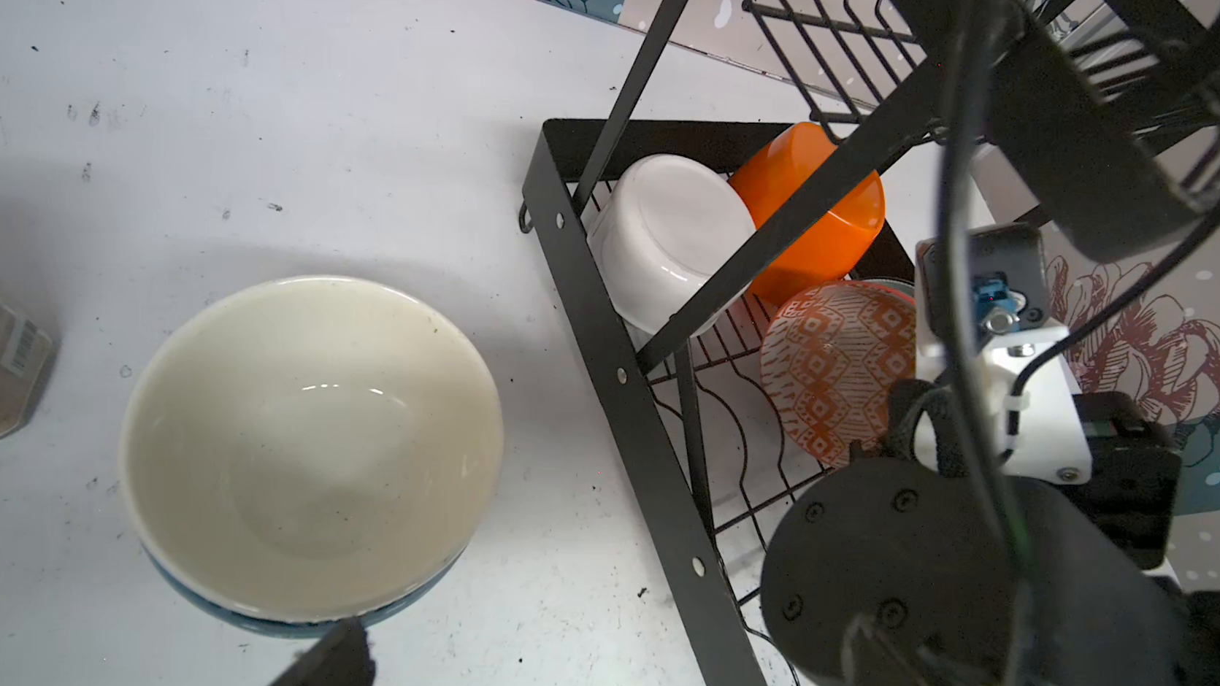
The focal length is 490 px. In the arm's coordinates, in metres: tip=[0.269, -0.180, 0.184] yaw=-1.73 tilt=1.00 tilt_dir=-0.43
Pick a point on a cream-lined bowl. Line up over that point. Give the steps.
Cream-lined bowl: pixel (309, 438)
Where the gripper would land: (461, 638)
Offset right in the picture ≈ -0.078 m
Offset up in the picture ≈ 0.071 m
Picture right, in the arm's axes = (cos(yaw), sin(yaw)) = (cos(-1.73), sin(-1.73)) = (-0.159, -0.987)
Picture up, in the arm's axes = (-sin(yaw), cos(yaw)) = (0.987, -0.159)
Move = offset right · picture right + offset up · picture up = -0.078 · (-0.159, -0.987) + 0.071 · (0.987, -0.159) = (0.082, 0.066) m
Target = tip + move = (0.269, -0.180) + (0.082, 0.066) = (0.351, -0.114) m
Length of the move = √(0.082² + 0.066²) = 0.105 m
Already lined up (within 0.02 m)? 0.105 ≥ 0.02, so no
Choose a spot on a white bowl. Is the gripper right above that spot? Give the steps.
White bowl: pixel (672, 241)
Where the gripper would land: (461, 638)
Offset right in the picture ≈ 0.085 m
Offset up in the picture ≈ 0.191 m
Picture right, in the arm's axes = (cos(yaw), sin(yaw)) = (cos(-1.73), sin(-1.73)) = (-0.159, -0.987)
Picture up, in the arm's axes = (-sin(yaw), cos(yaw)) = (0.987, -0.159)
Move = offset right · picture right + offset up · picture up = 0.085 · (-0.159, -0.987) + 0.191 · (0.987, -0.159) = (0.175, -0.114) m
Target = tip + move = (0.269, -0.180) + (0.175, -0.114) = (0.444, -0.294) m
Length of the move = √(0.175² + (-0.114)²) = 0.209 m
Lined up (within 0.02 m)? 0.209 ≥ 0.02, so no
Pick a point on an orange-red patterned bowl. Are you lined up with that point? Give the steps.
Orange-red patterned bowl: pixel (839, 370)
Where the gripper would land: (461, 638)
Offset right in the picture ≈ 0.209 m
Offset up in the picture ≈ 0.139 m
Picture right, in the arm's axes = (cos(yaw), sin(yaw)) = (cos(-1.73), sin(-1.73)) = (-0.159, -0.987)
Picture up, in the arm's axes = (-sin(yaw), cos(yaw)) = (0.987, -0.159)
Move = offset right · picture right + offset up · picture up = 0.209 · (-0.159, -0.987) + 0.139 · (0.987, -0.159) = (0.104, -0.228) m
Target = tip + move = (0.269, -0.180) + (0.104, -0.228) = (0.373, -0.408) m
Length of the move = √(0.104² + (-0.228)²) = 0.251 m
Lined up (within 0.02 m)? 0.251 ≥ 0.02, so no
